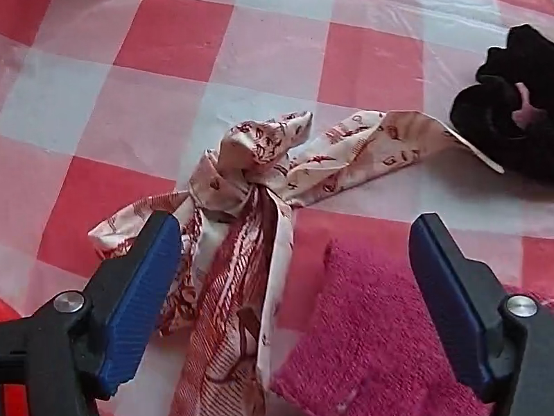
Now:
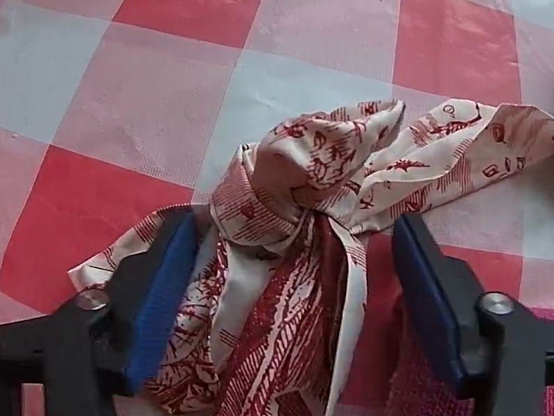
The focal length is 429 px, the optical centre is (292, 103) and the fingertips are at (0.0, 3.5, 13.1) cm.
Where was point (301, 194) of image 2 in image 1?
[249, 173]
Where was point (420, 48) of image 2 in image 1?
[341, 73]
